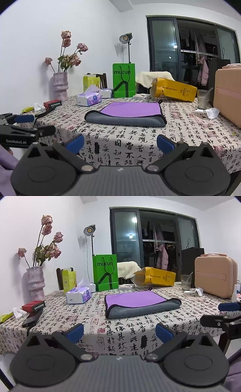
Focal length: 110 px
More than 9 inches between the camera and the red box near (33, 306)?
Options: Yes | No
Yes
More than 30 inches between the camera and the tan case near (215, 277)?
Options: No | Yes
No
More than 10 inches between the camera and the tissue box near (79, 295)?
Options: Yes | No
Yes
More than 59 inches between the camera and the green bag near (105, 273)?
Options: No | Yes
No
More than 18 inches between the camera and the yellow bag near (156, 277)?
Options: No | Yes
Yes
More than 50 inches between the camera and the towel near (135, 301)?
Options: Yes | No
No
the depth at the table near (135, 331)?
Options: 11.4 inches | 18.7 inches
11.4 inches
